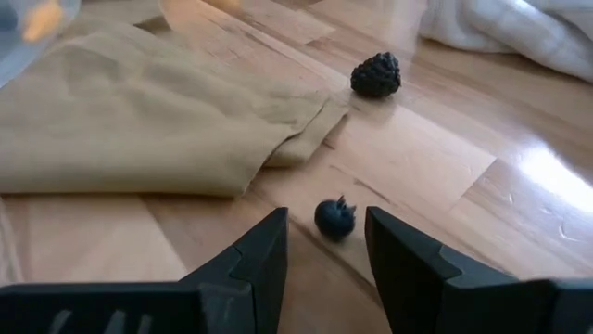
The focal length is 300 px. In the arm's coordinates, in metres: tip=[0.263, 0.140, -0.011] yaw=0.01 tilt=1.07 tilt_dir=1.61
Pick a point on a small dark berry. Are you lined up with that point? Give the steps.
Small dark berry: pixel (334, 218)
Going straight down, the gripper lands at: (331, 219)
Offset right in the picture ≈ 0.000 m
Offset up in the picture ≈ -0.001 m
Picture right, in the arm's axes = (cos(yaw), sin(yaw)) = (cos(0.01), sin(0.01)) = (1.000, 0.010)
Picture up, in the arm's axes = (-sin(yaw), cos(yaw)) = (-0.010, 1.000)
Move = offset right × picture right + offset up × picture up = 0.000 × (1.000, 0.010) + (-0.001) × (-0.010, 1.000) = (0.000, -0.001) m
New position = tip + move = (0.263, 0.140) + (0.000, -0.001) = (0.263, 0.139) m
Distance to move = √(0.000² + (-0.001)²) = 0.001 m
Lined up (within 0.02 m)? 0.001 < 0.02, so yes
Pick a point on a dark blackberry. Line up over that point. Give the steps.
Dark blackberry: pixel (375, 74)
Going straight down, the gripper lands at: (331, 219)
Offset right in the picture ≈ 0.028 m
Offset up in the picture ≈ 0.085 m
Picture right, in the arm's axes = (cos(yaw), sin(yaw)) = (cos(0.01), sin(0.01)) = (1.000, 0.010)
Picture up, in the arm's axes = (-sin(yaw), cos(yaw)) = (-0.010, 1.000)
Move = offset right × picture right + offset up × picture up = 0.028 × (1.000, 0.010) + 0.085 × (-0.010, 1.000) = (0.027, 0.085) m
New position = tip + move = (0.263, 0.140) + (0.027, 0.085) = (0.290, 0.225) m
Distance to move = √(0.027² + 0.085²) = 0.089 m
Lined up before moving (within 0.02 m)? 0.089 ≥ 0.02, so no
